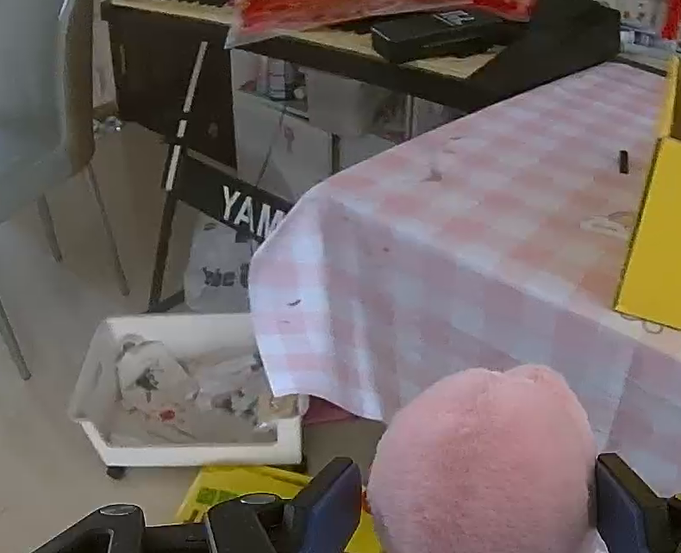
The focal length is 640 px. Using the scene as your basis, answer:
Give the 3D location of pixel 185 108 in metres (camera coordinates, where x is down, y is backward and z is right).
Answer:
(-0.369, -1.370, -0.353)

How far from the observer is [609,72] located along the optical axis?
0.777 m

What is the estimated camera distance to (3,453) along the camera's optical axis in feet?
3.978

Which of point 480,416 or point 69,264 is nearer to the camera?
point 480,416

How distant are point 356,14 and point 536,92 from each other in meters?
0.292

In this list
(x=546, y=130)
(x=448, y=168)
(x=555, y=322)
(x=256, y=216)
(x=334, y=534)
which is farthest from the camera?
(x=256, y=216)

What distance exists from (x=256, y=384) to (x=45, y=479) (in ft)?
1.604

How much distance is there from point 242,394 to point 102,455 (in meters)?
0.303

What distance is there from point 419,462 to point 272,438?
104.0 cm

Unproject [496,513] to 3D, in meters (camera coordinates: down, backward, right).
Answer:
(0.047, -0.118, 0.030)

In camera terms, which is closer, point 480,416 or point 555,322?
point 480,416

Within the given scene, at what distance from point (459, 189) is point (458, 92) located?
256 mm

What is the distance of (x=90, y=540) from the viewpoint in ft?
0.293

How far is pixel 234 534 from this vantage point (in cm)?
9.1

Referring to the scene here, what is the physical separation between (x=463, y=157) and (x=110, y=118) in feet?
7.829

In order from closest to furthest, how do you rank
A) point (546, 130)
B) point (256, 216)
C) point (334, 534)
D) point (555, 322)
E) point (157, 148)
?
point (334, 534) → point (555, 322) → point (546, 130) → point (256, 216) → point (157, 148)

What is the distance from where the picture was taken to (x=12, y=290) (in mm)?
1664

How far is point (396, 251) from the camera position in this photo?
45.4 centimetres

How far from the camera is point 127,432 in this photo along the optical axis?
1.187 metres

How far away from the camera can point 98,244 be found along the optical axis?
1820mm

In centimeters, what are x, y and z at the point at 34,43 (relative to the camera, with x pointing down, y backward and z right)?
(-51.1, -125.1, -70.1)

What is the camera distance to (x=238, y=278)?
144.5 cm

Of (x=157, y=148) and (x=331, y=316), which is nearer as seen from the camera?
(x=331, y=316)
